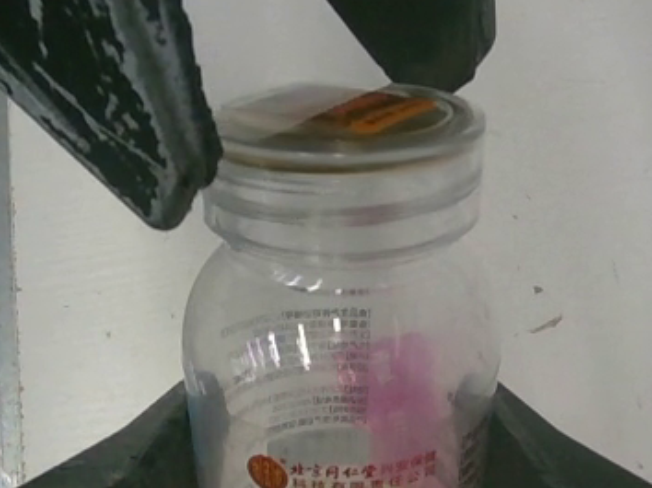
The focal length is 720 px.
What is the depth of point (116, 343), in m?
0.313
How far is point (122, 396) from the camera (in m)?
0.308
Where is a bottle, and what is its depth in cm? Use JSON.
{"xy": [341, 347], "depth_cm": 9.7}
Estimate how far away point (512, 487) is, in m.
0.105
